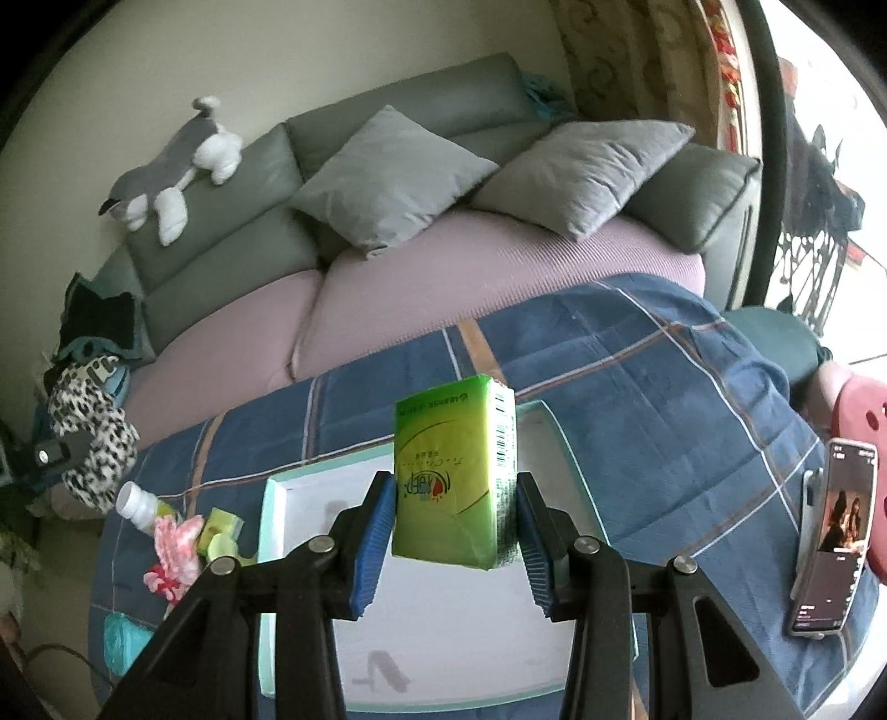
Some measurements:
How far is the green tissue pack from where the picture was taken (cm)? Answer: 10.9 cm
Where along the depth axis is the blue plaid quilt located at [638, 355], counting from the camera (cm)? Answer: 32.3 cm
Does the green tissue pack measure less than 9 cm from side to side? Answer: yes
